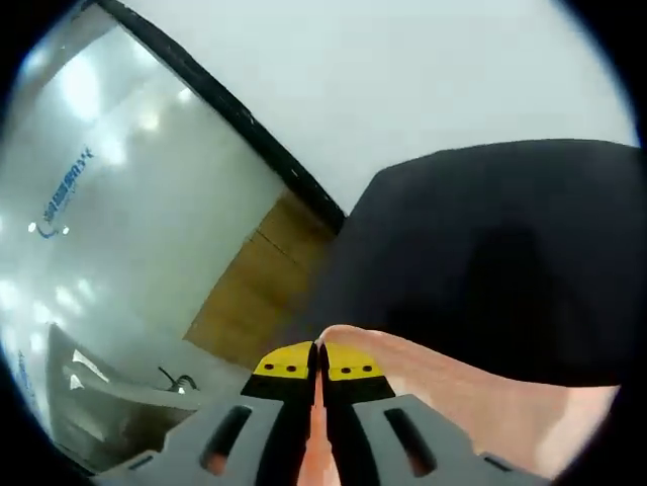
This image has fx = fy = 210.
how far away is the spot at <271, 116> from the camera in this shot
Use cm. -> Estimated at 42.6 cm.
how far away is the spot at <262, 232> from the camera in this shot
Use cm. -> Estimated at 55.4 cm.
how far away is the spot at <324, 150> from the camera in this shot
Use cm. -> Estimated at 45.3 cm.
how far away is the spot at <280, 286> from the camera in this shot
Use cm. -> Estimated at 59.9 cm.
